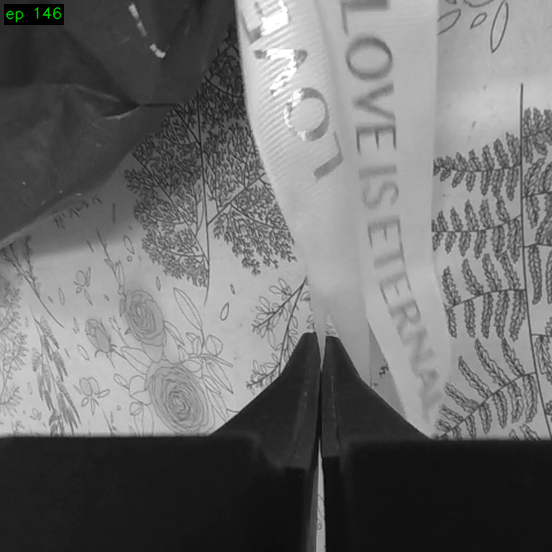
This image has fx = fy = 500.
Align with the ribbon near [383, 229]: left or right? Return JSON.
{"answer": "right"}
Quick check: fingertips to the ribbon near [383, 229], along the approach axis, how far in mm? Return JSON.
{"answer_mm": 6}
